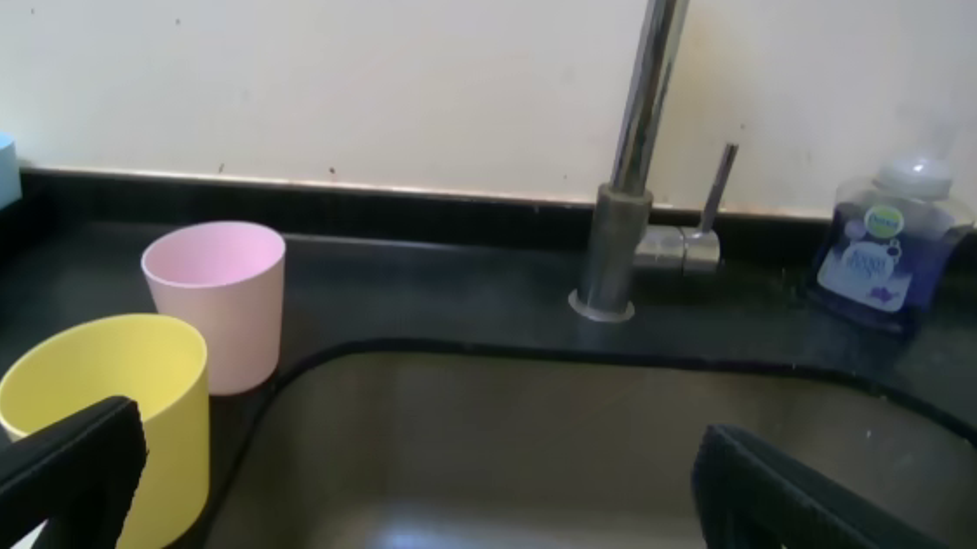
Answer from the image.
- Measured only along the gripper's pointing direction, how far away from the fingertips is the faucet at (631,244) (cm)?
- 28.0 cm
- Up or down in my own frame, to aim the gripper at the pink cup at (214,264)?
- down
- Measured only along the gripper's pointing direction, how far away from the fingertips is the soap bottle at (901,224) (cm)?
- 28.7 cm
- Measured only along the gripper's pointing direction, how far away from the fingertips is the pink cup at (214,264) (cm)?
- 22.0 cm
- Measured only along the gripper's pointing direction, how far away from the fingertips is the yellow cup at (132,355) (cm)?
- 13.5 cm
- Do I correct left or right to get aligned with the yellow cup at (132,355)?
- left
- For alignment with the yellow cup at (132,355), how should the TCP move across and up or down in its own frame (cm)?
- 13.6 cm left, 9.5 cm down
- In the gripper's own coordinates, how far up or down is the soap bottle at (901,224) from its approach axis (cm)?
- 9.9 cm down
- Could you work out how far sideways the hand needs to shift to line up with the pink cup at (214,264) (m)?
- 0.126 m left
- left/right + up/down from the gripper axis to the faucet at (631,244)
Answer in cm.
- 14.3 cm right, 11.2 cm down
